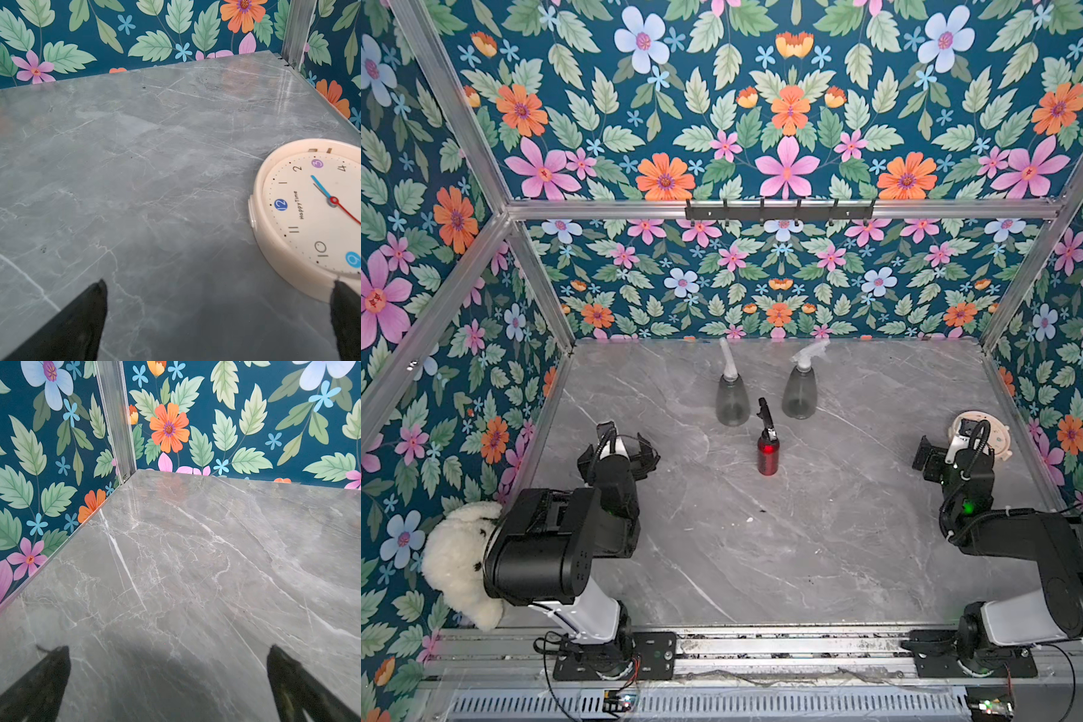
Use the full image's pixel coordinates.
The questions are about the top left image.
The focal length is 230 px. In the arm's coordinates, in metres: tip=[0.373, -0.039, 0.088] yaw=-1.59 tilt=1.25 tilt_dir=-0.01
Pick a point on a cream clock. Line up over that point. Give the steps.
Cream clock: pixel (335, 210)
Going straight down, the gripper lands at: (216, 337)
Error right in the image ≈ 0.090 m
Error up in the image ≈ 0.067 m
Image right, in the arm's axes = (cos(yaw), sin(yaw)) = (cos(-1.59), sin(-1.59)) = (-0.019, -1.000)
Image up, in the arm's axes = (-sin(yaw), cos(yaw)) = (1.000, -0.019)
Move = error right × image right + error up × image up = 0.090 × (-0.019, -1.000) + 0.067 × (1.000, -0.019) = (0.065, -0.091) m
Target = tip + move = (0.373, -0.039) + (0.065, -0.091) = (0.438, -0.130) m
Length of the move = √(0.065² + (-0.091)²) = 0.112 m
Already lined up (within 0.02 m)? 0.112 ≥ 0.02, so no
